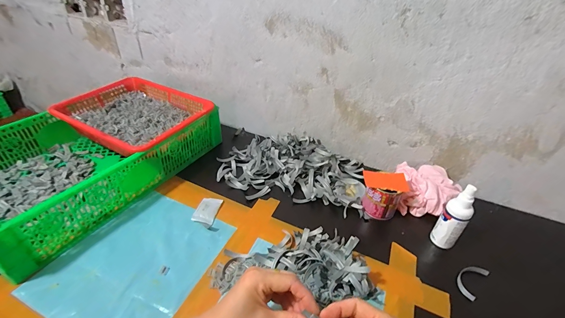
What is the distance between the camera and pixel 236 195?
22.92 inches

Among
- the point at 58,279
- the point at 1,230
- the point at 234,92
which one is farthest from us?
the point at 234,92

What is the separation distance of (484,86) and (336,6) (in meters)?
0.31

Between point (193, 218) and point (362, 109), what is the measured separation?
16.56 inches

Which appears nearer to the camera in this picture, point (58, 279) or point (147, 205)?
point (58, 279)

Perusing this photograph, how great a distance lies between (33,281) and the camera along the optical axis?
40.6 cm

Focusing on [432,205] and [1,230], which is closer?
[1,230]

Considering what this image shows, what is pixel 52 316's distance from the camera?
1.203 ft

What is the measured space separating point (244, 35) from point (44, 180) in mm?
500

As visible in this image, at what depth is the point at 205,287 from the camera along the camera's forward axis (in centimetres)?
41.4

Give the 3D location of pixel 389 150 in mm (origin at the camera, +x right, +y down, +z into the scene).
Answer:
(248, -19, 653)

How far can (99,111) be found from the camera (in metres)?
0.69

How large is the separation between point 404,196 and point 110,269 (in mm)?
533

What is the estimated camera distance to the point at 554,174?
53.6 cm

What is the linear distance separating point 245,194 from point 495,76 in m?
0.51

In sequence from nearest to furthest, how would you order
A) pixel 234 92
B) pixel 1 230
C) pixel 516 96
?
1. pixel 1 230
2. pixel 516 96
3. pixel 234 92

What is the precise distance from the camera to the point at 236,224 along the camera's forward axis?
51.8 centimetres

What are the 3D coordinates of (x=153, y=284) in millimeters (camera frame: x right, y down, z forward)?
(-191, 184, 414)

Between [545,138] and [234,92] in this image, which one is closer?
[545,138]

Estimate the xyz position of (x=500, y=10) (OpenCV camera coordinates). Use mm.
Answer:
(349, -237, 451)

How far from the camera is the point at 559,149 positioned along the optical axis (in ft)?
1.68

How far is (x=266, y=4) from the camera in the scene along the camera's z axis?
600mm

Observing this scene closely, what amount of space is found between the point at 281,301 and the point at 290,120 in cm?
46.1
